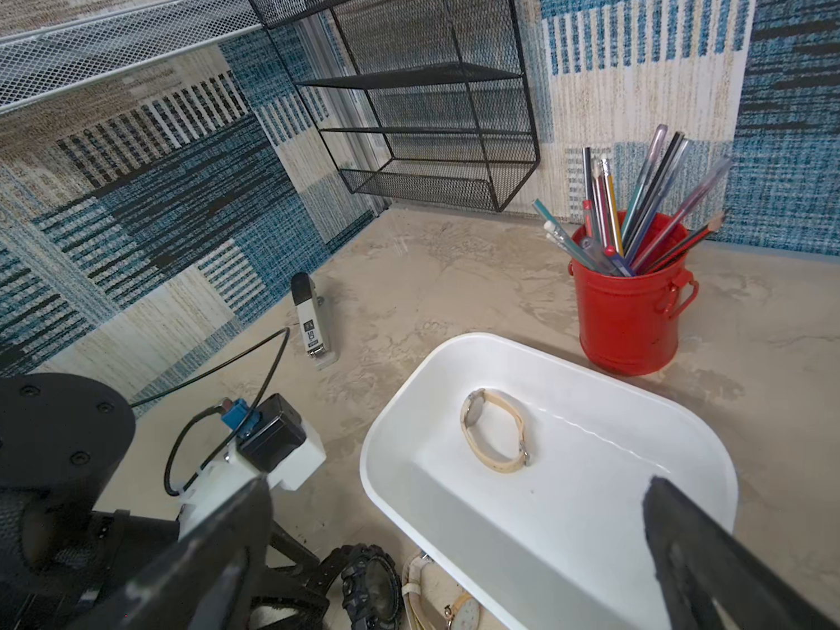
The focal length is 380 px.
- Sideways, where's the white-strapped watch near (482, 395) compared to the fingertips? Give it in centimetres.
- 2.1 cm right or so.
- Compute the distance along the gripper's forward axis from the finger tips to the white-strapped watch near (482, 395). Give it in centimetres.
- 23.8 cm or so.
